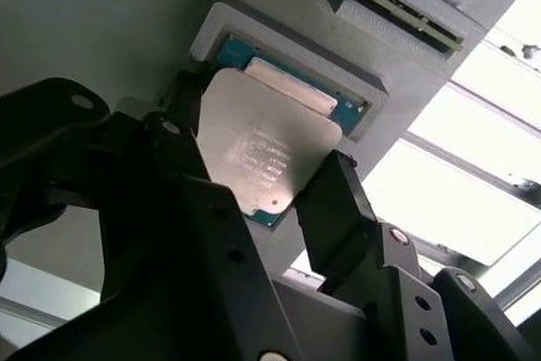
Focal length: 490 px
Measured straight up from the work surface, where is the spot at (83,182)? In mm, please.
58 millimeters
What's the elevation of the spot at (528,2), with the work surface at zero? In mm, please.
0 millimeters
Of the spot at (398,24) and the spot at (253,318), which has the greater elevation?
the spot at (253,318)
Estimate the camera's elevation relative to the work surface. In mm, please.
146 millimeters
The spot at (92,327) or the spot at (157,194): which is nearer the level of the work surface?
the spot at (157,194)
